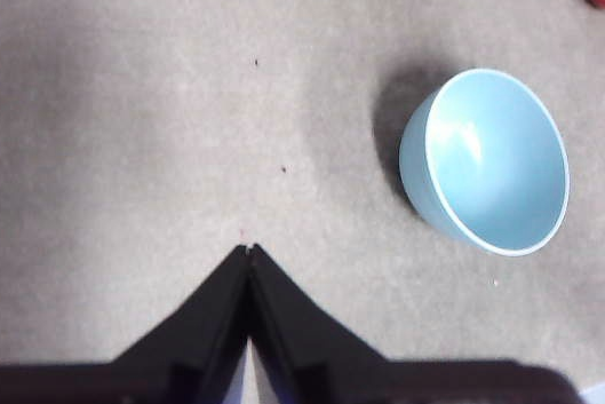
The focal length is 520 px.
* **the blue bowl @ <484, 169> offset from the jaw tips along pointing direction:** 244 mm
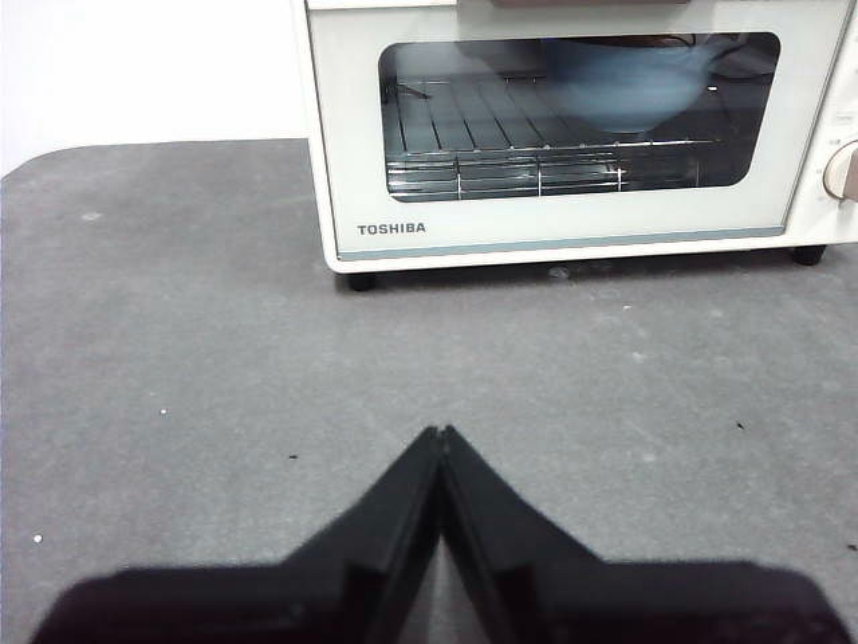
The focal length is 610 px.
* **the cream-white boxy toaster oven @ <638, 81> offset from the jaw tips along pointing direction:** 249 mm
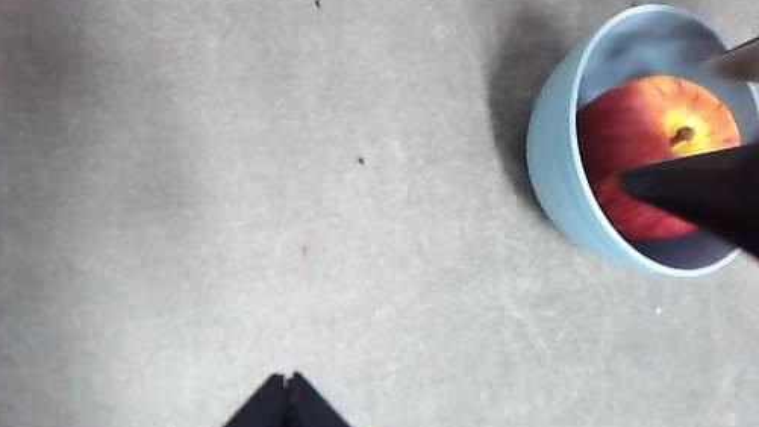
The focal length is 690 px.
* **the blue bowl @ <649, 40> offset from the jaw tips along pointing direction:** 232 mm
